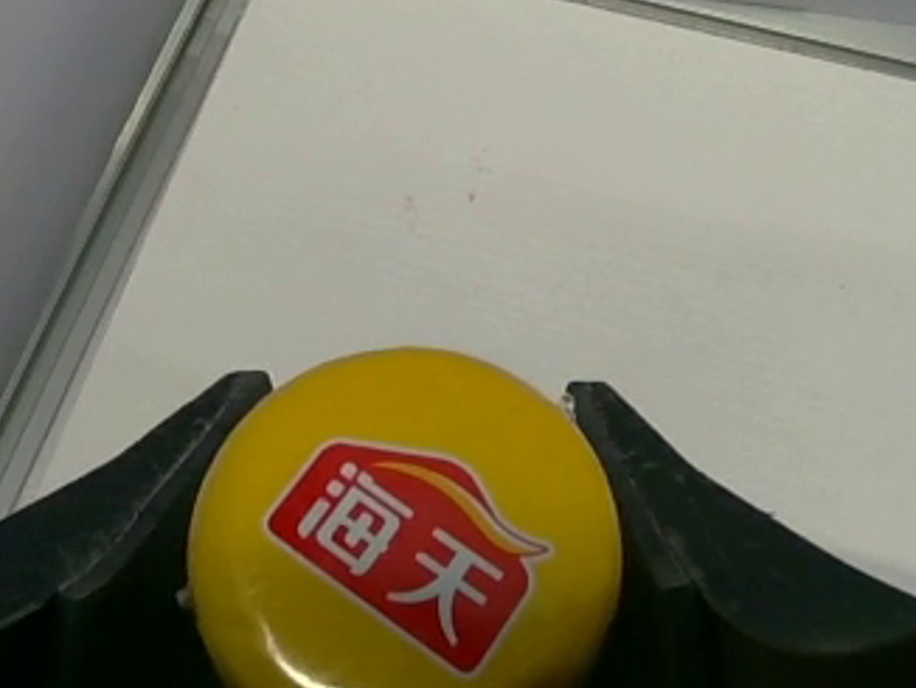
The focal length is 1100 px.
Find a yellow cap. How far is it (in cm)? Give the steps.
Position in the image: (406, 548)
Edge pixels: (189, 563), (619, 563)
Size in pixels = 619 - 189 = 430 px
Real size ≈ 3.4 cm
Depth = focal length * real size / size in pixels = 1100 * 3.4 / 430 = 8.7 cm
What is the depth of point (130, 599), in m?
0.088
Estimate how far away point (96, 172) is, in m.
0.362
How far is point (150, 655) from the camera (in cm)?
9.4
